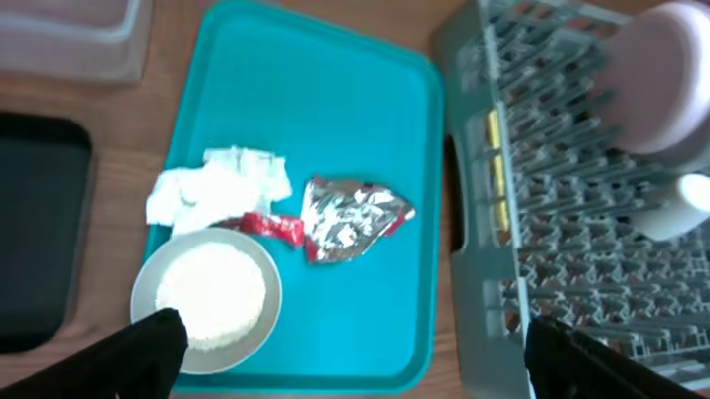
**Question:** With pixel x growing to the right, is the red wrapper's x-coordinate smaller or larger than the gripper's in the camera image?
**Answer:** smaller

**Question:** Should an alarm that triggers when the red wrapper is left of the gripper in the camera view stay silent?
**Answer:** no

**Question:** If this image were displayed normally, would the part of the black tray at (32, 232) show up on the right or left half?
**Answer:** left

**Question:** Would a gripper nudging the black tray at (32, 232) straight to the image's closest side edge push it left or right?
**Answer:** left

